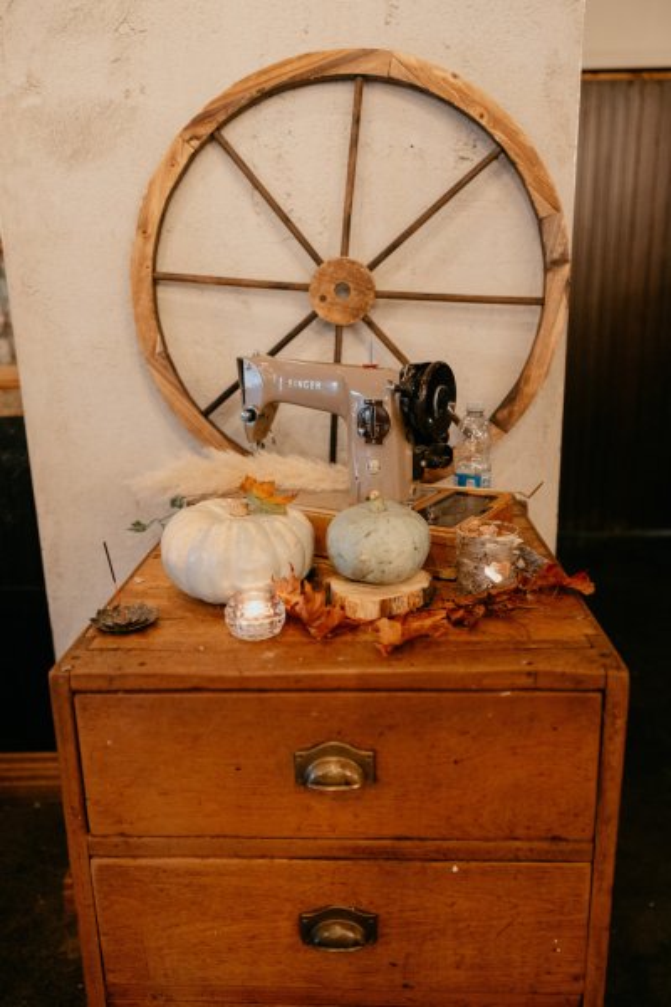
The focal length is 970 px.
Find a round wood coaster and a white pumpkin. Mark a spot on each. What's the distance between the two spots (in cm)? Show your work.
Round wood coaster: pixel (379, 596), depth ≈ 137.0 cm
White pumpkin: pixel (234, 547), depth ≈ 139.2 cm
Offset across the image ≈ 21.9 cm
Depth offset = 139.2 - 137.0 = 2.2 cm
Distance = sqrt(offset across the image^2 + depth offset^2) = sqrt(21.9^2 + 2.2^2) = 22.0 cm
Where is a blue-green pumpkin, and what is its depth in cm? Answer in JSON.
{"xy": [378, 541], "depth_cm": 137.0}
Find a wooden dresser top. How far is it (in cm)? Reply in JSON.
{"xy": [336, 658], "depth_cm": 129.3}
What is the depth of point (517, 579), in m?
1.461
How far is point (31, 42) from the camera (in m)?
1.886
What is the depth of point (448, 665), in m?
1.278
